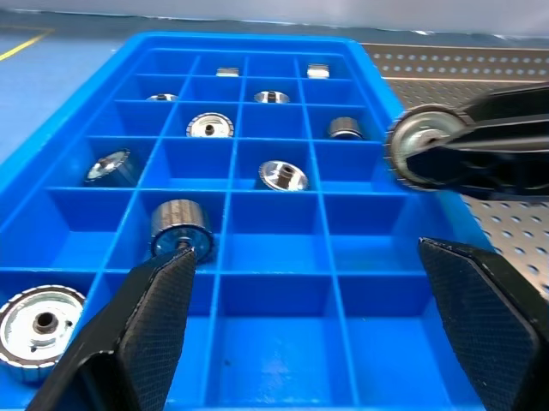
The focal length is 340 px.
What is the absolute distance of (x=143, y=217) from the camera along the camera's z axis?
7.94 inches

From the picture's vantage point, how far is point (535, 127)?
0.102m

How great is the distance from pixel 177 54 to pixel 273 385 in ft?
1.149

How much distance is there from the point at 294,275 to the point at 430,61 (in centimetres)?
45.5

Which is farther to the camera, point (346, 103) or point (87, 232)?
point (346, 103)

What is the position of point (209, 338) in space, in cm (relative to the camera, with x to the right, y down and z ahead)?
(-2.7, 5.4, 13.7)

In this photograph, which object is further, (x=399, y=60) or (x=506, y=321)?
(x=399, y=60)

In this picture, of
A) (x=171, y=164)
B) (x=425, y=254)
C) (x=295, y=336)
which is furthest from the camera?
(x=171, y=164)

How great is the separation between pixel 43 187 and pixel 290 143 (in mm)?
154

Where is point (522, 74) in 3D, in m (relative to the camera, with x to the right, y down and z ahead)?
(0.380, -0.204, 0.516)

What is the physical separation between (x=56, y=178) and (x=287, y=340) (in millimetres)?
164

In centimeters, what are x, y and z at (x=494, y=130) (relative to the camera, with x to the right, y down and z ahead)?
(7.0, -2.5, 10.8)

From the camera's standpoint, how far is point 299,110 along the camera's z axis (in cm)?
28.1

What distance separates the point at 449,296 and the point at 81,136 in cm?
23.8

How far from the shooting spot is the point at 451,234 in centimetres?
15.8

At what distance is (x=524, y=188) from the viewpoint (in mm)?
106

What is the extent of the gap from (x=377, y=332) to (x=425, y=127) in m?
0.107

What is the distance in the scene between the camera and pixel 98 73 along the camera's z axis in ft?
0.898

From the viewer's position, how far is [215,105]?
281mm

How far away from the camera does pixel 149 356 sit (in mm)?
68

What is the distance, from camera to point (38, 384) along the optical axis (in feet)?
0.480

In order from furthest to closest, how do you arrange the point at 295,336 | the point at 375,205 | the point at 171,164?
1. the point at 171,164
2. the point at 375,205
3. the point at 295,336

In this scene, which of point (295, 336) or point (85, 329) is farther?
point (295, 336)
